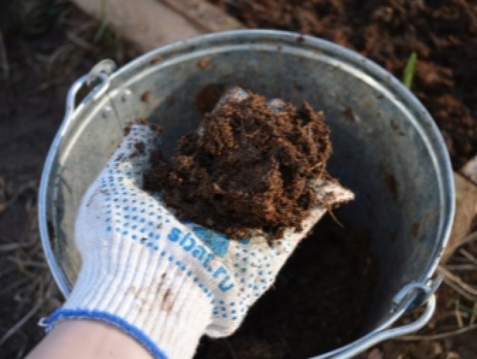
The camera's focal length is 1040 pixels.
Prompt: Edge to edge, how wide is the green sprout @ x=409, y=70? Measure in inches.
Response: Around 0.3 in across.

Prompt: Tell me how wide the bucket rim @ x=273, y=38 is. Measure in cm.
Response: Close to 26.4 cm.

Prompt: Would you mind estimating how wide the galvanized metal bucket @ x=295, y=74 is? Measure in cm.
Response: Best guess: 28.9 cm.

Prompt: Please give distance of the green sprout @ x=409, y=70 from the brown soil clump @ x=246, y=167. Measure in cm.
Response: Close to 25.9 cm.

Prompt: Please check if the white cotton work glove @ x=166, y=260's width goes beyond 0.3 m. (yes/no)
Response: no

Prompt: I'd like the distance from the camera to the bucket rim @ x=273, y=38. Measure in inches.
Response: Roughly 30.0 in from the viewpoint.

